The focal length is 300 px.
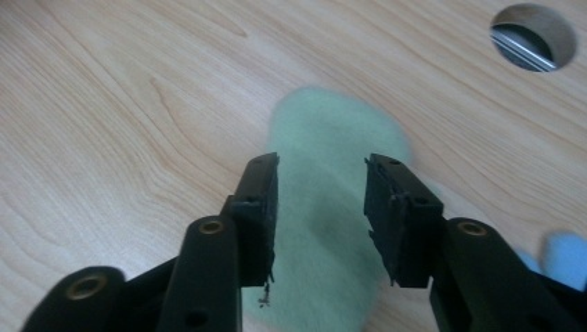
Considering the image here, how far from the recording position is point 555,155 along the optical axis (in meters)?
0.158

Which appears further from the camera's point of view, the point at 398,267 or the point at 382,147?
the point at 382,147

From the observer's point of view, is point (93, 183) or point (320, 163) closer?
point (320, 163)

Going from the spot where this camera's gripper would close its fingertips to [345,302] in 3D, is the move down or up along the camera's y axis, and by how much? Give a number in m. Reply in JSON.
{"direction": "down", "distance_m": 0.052}

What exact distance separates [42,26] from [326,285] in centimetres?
23.0

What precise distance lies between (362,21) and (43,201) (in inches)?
8.16

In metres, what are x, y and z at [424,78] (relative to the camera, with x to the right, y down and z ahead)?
(0.076, -0.051, 0.174)

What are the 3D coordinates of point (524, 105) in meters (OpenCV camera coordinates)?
(0.129, -0.034, 0.167)

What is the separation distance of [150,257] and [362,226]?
0.340 feet

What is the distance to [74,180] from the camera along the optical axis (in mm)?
160

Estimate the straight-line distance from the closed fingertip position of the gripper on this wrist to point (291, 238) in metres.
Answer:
0.033

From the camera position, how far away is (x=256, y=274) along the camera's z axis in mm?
73

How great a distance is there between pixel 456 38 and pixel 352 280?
15.5 centimetres

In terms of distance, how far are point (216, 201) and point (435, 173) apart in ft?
0.376

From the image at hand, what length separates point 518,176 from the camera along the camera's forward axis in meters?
0.155

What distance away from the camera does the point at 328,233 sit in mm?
121

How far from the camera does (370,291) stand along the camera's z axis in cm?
14.0

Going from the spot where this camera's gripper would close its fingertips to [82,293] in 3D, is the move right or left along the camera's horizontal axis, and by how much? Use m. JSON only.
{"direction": "left", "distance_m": 0.047}

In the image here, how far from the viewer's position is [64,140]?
16.7 cm

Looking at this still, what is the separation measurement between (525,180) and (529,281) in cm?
12.9

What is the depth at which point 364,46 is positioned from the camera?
181 mm

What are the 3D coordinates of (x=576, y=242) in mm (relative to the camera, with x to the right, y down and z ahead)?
(133, 36, 140)

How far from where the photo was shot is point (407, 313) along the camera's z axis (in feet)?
0.451

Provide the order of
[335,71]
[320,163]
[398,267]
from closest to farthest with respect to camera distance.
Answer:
[398,267], [320,163], [335,71]

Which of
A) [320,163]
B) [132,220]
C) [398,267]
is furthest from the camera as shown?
[132,220]

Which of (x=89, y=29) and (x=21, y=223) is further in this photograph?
(x=89, y=29)

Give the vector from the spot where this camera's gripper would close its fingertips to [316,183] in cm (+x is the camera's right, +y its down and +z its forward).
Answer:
(0.1, 0.1, 1.4)
